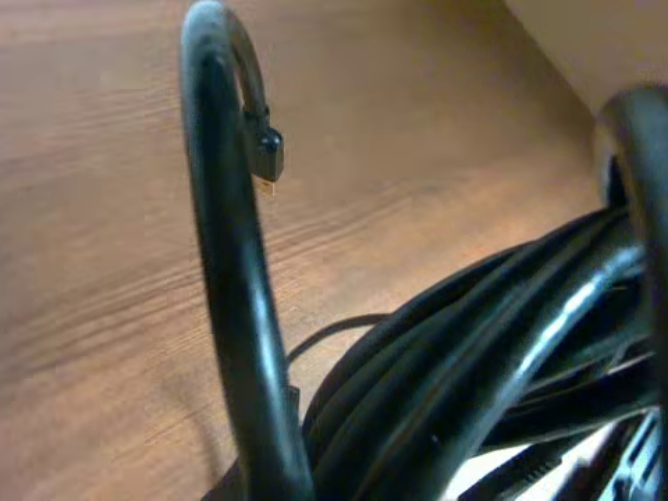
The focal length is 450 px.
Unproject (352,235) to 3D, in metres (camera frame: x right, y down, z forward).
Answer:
(0.018, -0.014, 0.442)

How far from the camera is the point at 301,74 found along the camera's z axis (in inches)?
19.88

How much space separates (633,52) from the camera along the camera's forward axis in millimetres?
705

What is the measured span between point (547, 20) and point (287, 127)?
0.58m

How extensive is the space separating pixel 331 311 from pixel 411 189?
7.20 inches

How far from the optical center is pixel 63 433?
0.28 m

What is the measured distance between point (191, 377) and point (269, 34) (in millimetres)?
387

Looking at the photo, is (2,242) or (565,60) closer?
(2,242)

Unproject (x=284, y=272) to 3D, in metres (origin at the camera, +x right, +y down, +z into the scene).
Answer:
(-0.043, 0.019, 0.394)

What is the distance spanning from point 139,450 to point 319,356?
5.85 inches

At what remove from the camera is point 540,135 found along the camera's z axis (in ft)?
2.20

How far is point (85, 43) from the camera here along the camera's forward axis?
402 millimetres

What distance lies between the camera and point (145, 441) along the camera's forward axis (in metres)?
0.30

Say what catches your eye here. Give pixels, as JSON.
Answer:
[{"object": "cords", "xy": [478, 362]}]

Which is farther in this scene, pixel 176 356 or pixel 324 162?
pixel 324 162

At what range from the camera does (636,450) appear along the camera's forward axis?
460mm

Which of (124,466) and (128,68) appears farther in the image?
(128,68)

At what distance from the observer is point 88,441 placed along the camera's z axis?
0.928 feet
